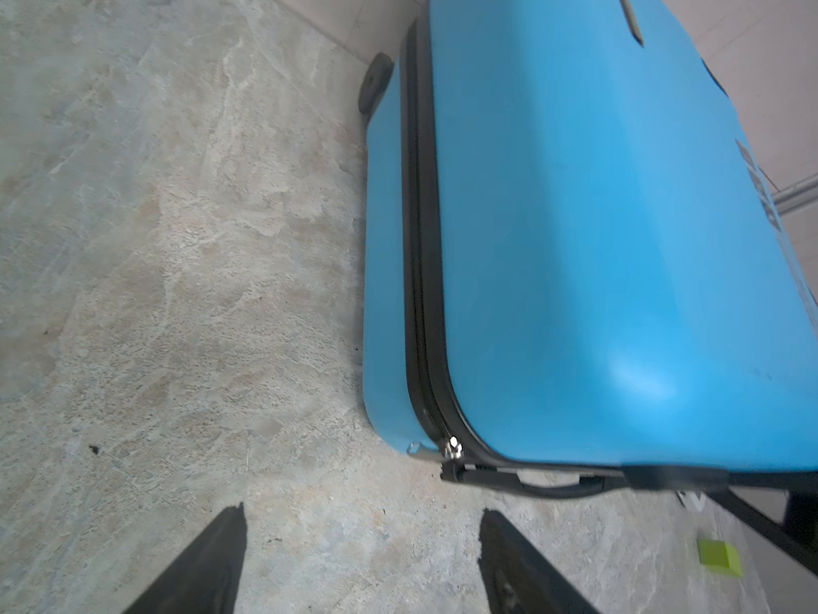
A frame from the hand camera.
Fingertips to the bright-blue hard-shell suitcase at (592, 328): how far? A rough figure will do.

92 millimeters

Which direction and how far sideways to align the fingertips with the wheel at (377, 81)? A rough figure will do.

right by 19 millimeters

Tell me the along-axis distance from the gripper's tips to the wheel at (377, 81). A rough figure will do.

357 millimeters

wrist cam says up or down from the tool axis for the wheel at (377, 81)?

up

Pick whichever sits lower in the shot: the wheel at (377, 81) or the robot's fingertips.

the robot's fingertips

